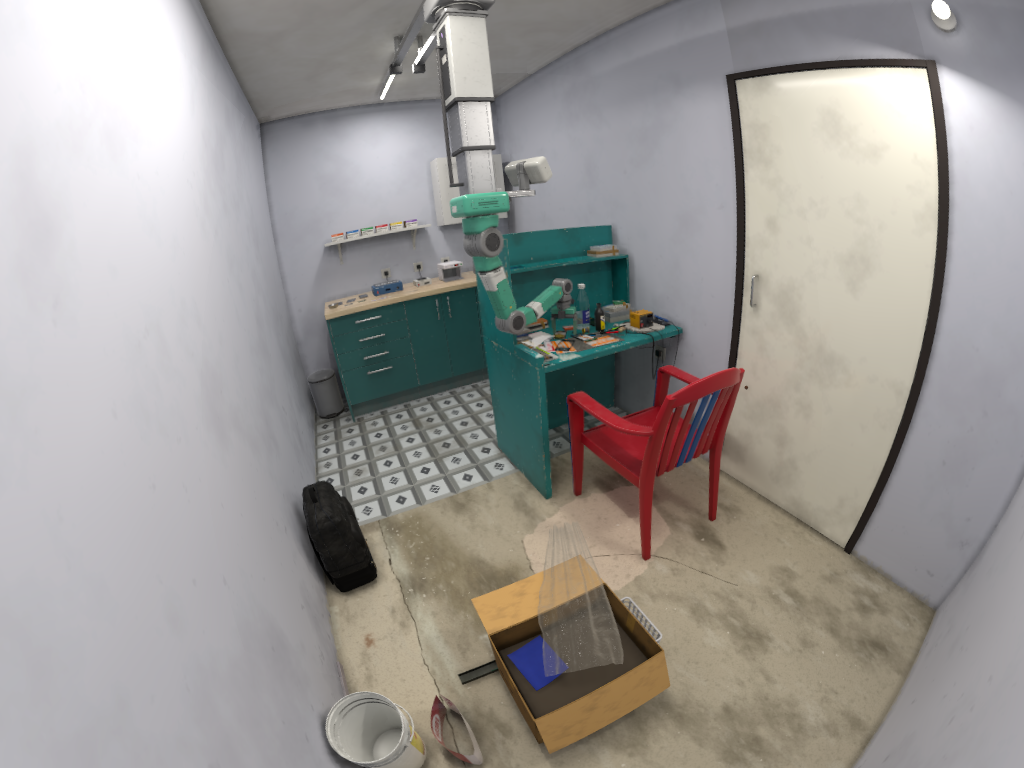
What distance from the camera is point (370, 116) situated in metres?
2.697

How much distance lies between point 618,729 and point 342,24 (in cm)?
317.5

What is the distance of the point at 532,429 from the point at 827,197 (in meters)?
1.712

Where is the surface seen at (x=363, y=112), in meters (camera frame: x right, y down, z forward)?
(-1.267, -2.317, 2.657)

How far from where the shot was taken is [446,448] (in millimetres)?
2567

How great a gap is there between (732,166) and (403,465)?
98.07 inches

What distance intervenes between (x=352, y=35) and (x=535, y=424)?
2.333m

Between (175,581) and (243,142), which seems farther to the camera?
(243,142)

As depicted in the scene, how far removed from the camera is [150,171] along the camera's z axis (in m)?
0.594

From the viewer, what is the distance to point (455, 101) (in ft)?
3.714

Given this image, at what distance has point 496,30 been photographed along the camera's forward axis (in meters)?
1.660

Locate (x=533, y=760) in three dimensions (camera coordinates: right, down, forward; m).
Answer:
(0.067, 1.169, 0.831)

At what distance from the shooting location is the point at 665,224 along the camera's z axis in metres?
1.940

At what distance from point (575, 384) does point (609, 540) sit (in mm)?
1173

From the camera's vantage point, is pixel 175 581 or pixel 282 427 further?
pixel 282 427

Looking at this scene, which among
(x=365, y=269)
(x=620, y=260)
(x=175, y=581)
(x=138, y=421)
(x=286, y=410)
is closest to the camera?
(x=175, y=581)

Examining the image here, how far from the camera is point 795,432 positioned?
1518mm

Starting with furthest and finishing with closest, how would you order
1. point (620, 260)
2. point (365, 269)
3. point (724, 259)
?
point (365, 269), point (620, 260), point (724, 259)

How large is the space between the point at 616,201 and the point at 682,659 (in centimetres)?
241.1

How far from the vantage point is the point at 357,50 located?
161.3cm

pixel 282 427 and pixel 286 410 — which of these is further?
pixel 286 410

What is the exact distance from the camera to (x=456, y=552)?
5.680 ft

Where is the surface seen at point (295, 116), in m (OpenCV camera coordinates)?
(-1.800, -2.224, 2.413)
